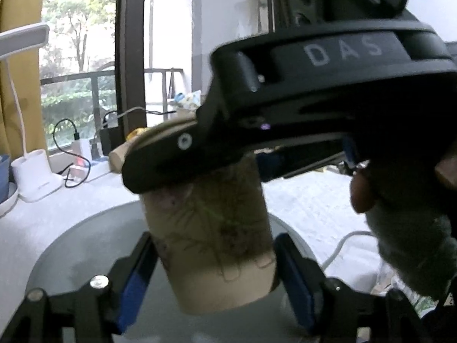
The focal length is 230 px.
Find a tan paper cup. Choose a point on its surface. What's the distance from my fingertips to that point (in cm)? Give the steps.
Where the fingertips would meet: pixel (212, 239), depth ≈ 13.1 cm
Tan paper cup: pixel (210, 225), depth ≈ 9.0 cm
Ahead = object depth − fingertip depth = 9.0 − 13.1 = -4.1 cm
Right of the fingertips ≈ -0.1 cm
Down from the fingertips ≈ -1.6 cm
Straight-line distance = √(ahead² + right² + down²) = √((-4.1)² + (-0.1)² + (-1.6)²) = 4.4 cm
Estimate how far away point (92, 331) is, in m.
0.05
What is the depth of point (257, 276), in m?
0.09
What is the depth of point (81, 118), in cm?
58.0
